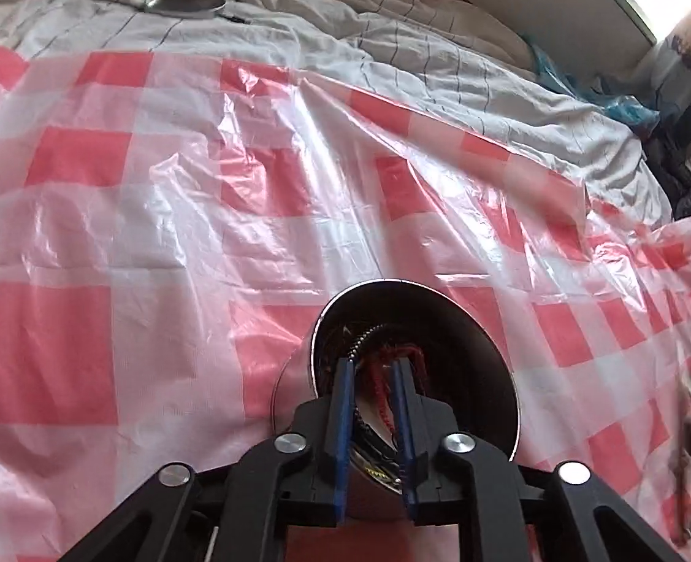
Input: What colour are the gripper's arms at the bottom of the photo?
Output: The gripper's arms are black.
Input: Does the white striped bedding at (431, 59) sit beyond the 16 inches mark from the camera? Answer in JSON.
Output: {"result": true}
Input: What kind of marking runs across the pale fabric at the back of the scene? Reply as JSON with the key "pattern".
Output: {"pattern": "thin dark stripes"}
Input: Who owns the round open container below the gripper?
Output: The photo gives no way to tell who owns the container.
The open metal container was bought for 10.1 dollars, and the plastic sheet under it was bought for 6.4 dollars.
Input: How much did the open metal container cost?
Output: 10.1 dollars
